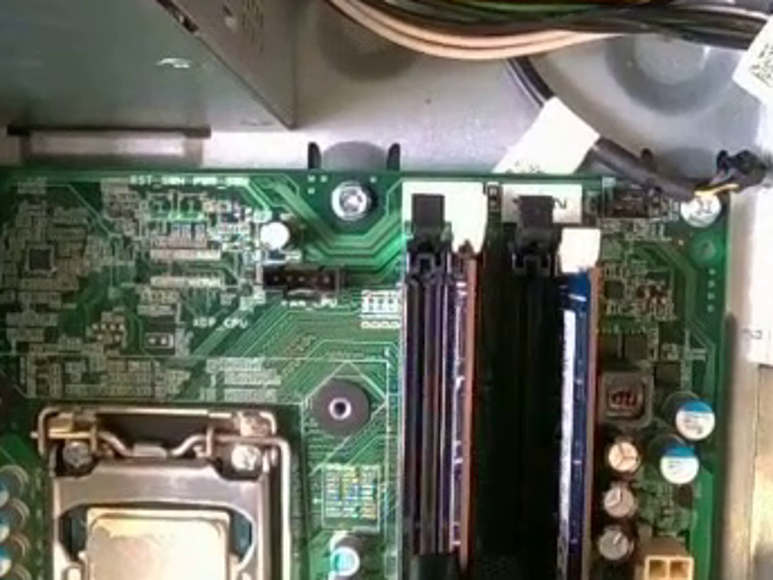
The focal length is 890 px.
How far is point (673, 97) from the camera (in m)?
0.19
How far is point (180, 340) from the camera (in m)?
0.19
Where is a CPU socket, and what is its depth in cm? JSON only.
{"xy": [171, 495], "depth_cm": 18.6}
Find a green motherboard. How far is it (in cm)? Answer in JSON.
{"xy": [32, 439], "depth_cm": 18.9}
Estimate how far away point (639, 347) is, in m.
0.18
